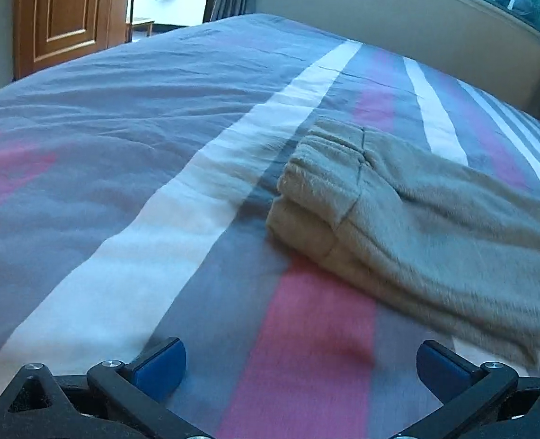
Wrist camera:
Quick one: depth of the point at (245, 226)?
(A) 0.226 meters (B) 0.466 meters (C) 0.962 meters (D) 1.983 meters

(A)

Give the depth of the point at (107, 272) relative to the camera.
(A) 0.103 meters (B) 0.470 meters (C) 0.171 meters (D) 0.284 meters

(C)

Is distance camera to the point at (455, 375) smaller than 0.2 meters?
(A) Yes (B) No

(A)

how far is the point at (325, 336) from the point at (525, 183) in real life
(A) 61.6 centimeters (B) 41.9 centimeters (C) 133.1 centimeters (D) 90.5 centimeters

(B)

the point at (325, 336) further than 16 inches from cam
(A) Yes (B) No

(B)

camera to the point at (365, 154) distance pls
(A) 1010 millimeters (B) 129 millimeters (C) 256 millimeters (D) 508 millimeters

(C)

